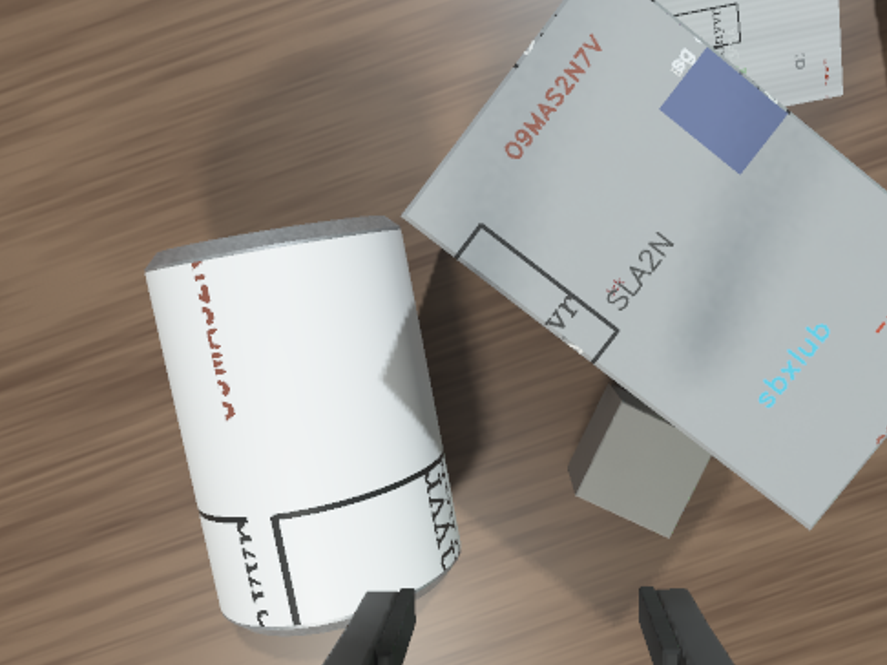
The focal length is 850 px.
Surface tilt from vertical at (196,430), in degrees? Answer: 47°
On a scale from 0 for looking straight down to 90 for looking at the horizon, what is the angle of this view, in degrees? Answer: 8°
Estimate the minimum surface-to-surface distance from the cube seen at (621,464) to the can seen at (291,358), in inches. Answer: 1.5 inches
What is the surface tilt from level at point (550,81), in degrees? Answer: 0°
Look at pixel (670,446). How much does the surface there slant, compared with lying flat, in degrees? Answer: 0°
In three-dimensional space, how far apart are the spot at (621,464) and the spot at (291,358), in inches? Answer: 4.3 inches
